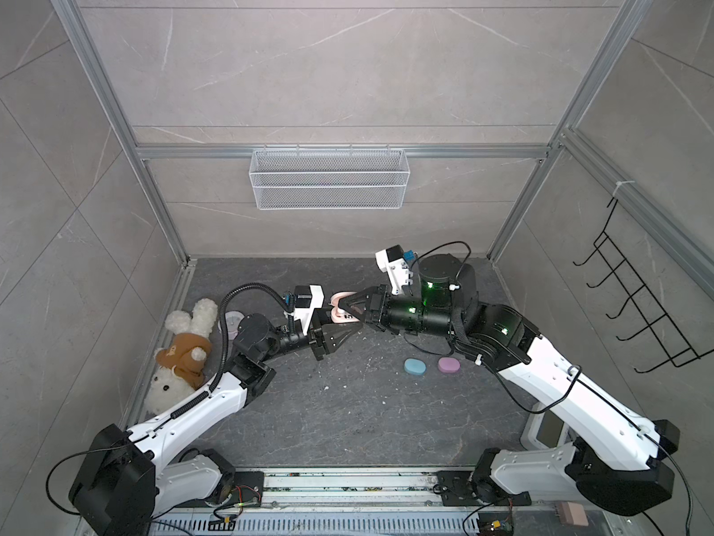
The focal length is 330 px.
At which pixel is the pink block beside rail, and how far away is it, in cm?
(569, 513), 70.1 cm
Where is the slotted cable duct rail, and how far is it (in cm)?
(353, 502), 74.1 cm
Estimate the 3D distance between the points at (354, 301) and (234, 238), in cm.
75.5
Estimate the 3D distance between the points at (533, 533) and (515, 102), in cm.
103.4
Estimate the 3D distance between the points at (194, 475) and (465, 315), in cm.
53.0
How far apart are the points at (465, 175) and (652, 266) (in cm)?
51.7
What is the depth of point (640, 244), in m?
0.706
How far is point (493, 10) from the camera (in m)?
0.710
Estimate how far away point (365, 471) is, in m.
0.778
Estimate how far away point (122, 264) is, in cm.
88.7
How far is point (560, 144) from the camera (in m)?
0.900
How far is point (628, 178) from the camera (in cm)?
72.0
